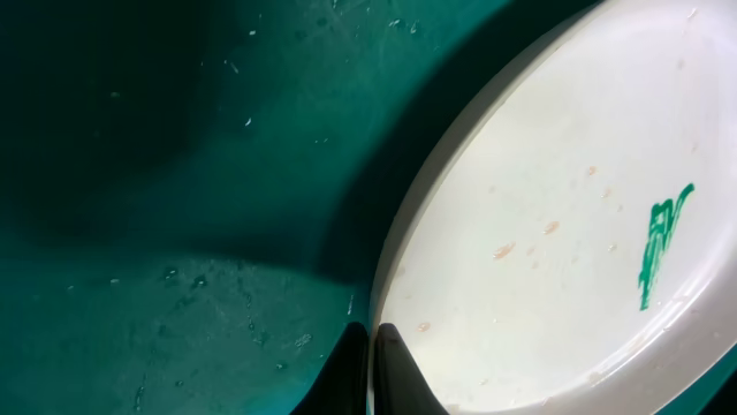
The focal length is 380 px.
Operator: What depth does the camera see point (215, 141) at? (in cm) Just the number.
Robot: 8.0
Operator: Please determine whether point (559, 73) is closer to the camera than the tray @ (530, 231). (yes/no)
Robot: yes
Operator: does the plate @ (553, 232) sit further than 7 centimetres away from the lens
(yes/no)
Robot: yes
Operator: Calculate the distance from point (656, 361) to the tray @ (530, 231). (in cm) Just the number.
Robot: 11.2
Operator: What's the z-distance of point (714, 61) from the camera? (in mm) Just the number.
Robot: 114
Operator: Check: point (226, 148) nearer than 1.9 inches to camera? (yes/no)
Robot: no
